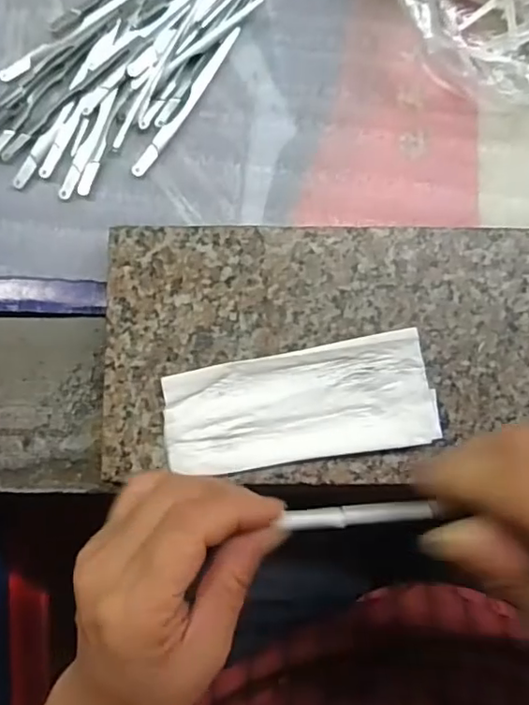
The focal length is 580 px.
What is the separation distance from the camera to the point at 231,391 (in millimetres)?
294

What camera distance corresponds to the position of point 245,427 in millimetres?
291

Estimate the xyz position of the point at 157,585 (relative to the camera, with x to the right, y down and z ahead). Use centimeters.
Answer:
(-3.8, 8.4, 20.4)

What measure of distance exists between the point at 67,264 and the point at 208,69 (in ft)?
0.454

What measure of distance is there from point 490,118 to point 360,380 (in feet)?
0.571

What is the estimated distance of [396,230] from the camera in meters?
0.307

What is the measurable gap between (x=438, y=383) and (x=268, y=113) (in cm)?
18.1

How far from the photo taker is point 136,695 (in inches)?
8.16

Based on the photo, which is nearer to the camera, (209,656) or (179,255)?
(209,656)

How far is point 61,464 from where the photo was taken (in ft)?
1.054

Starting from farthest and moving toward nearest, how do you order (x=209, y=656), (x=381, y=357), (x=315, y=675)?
(x=315, y=675)
(x=381, y=357)
(x=209, y=656)

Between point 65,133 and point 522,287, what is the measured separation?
0.264 metres

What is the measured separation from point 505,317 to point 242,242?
140 millimetres

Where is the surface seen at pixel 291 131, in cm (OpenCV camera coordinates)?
(1.5, -12.7, 33.8)

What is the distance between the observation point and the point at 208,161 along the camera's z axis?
1.105ft

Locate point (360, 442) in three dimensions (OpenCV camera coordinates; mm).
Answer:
(48, 45, 292)

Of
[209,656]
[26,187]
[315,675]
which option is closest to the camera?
[209,656]

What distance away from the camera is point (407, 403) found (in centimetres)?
29.3

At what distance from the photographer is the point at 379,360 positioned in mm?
293

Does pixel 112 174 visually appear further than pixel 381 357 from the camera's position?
Yes

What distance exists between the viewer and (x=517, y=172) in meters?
0.339

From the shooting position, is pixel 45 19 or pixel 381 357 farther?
pixel 45 19

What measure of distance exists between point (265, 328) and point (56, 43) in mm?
208
